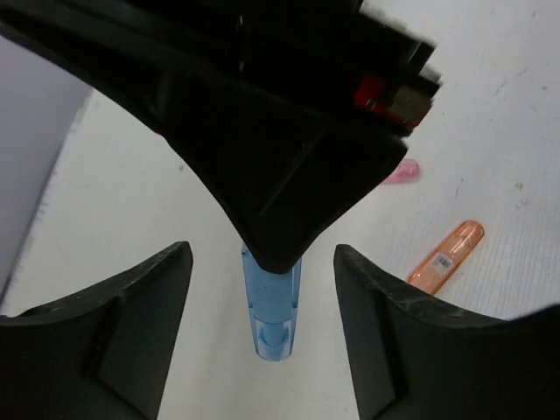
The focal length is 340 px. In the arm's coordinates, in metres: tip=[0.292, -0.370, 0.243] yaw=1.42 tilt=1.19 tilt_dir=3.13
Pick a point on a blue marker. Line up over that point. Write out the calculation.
Blue marker: at (273, 293)
Going straight down, the gripper lands at: (261, 251)
Offset right in the picture ≈ 0.000 m
Offset up in the picture ≈ -0.017 m
Picture right, in the arm's axes = (cos(yaw), sin(yaw)) = (cos(1.42), sin(1.42)) = (0.150, 0.989)
Picture up, in the arm's axes = (-sin(yaw), cos(yaw)) = (-0.989, 0.150)
Move = offset right · picture right + offset up · picture up = 0.000 · (0.150, 0.989) + (-0.017) · (-0.989, 0.150) = (0.017, -0.003) m
New position = tip + move = (0.292, -0.370) + (0.017, -0.003) = (0.309, -0.373) m
Length of the move = √(0.017² + (-0.003)²) = 0.017 m
Lined up before moving (within 0.02 m)? 0.017 < 0.02, so yes
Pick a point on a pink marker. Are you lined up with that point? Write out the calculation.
Pink marker: at (407, 172)
Going straight down, the gripper lands at: (261, 251)
Offset right in the picture ≈ 0.074 m
Offset up in the picture ≈ 0.111 m
Picture right, in the arm's axes = (cos(yaw), sin(yaw)) = (cos(1.42), sin(1.42)) = (0.150, 0.989)
Picture up, in the arm's axes = (-sin(yaw), cos(yaw)) = (-0.989, 0.150)
Move = offset right · picture right + offset up · picture up = 0.074 · (0.150, 0.989) + 0.111 · (-0.989, 0.150) = (-0.099, 0.090) m
New position = tip + move = (0.292, -0.370) + (-0.099, 0.090) = (0.193, -0.280) m
Length of the move = √((-0.099)² + 0.090²) = 0.134 m
Lined up (within 0.02 m)? 0.134 ≥ 0.02, so no
